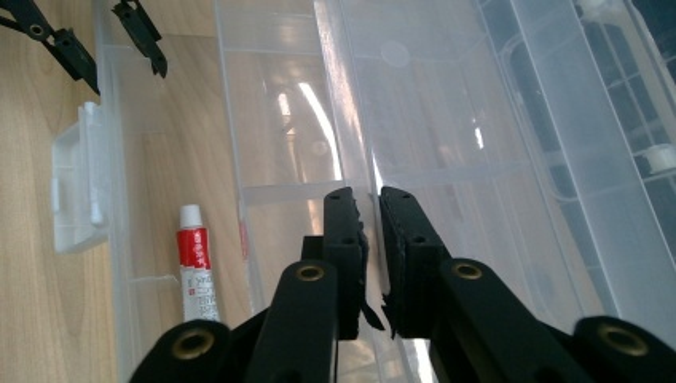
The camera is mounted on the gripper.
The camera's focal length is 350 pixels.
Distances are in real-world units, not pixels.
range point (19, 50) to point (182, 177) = 15 cm
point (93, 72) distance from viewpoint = 20 cm
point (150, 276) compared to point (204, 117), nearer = point (150, 276)
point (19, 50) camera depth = 26 cm
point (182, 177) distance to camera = 27 cm
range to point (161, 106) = 28 cm
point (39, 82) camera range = 25 cm
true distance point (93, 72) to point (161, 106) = 9 cm
